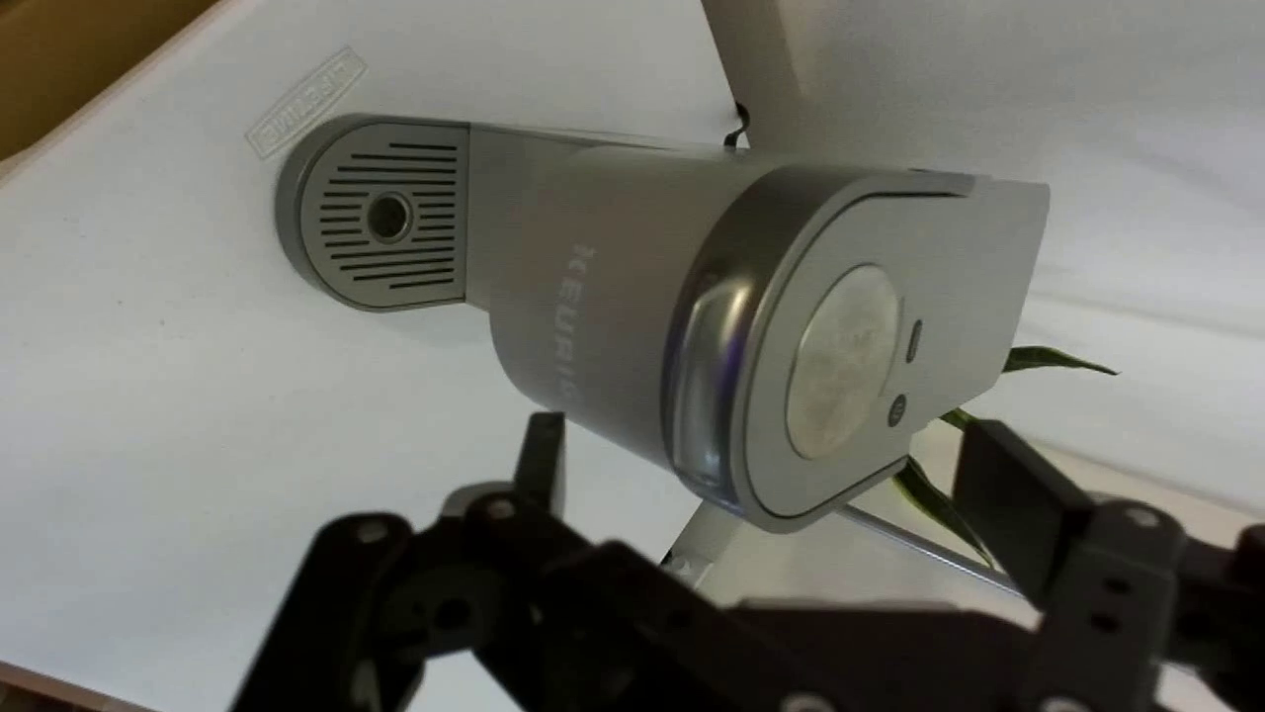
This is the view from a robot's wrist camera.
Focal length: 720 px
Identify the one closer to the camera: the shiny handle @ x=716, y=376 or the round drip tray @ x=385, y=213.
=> the shiny handle
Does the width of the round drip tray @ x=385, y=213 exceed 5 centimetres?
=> yes
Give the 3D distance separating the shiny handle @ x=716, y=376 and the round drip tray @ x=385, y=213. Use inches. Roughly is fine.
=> ~12 inches
